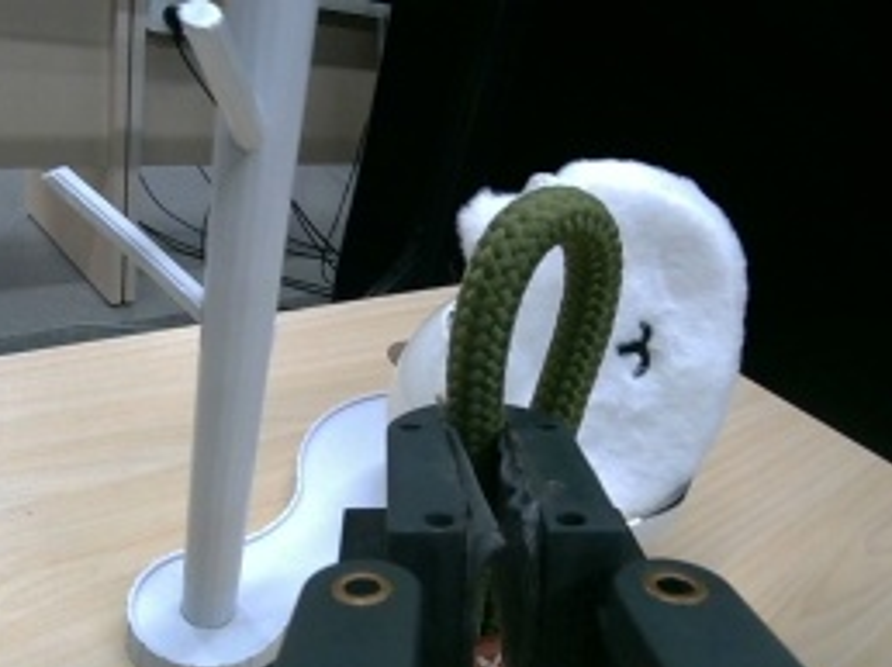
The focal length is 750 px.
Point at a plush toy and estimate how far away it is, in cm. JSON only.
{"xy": [672, 354], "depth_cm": 30.2}
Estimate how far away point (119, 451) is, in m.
0.36
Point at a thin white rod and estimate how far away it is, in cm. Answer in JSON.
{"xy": [216, 551], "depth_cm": 25.3}
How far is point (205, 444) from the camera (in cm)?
22.8
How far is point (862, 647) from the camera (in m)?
0.36
